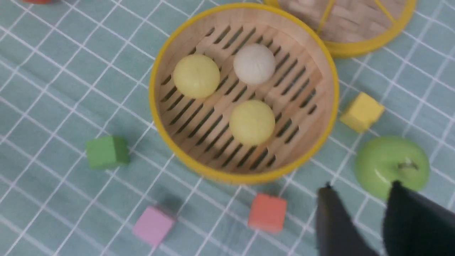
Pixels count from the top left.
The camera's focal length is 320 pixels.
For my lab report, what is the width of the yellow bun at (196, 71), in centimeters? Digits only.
5.6
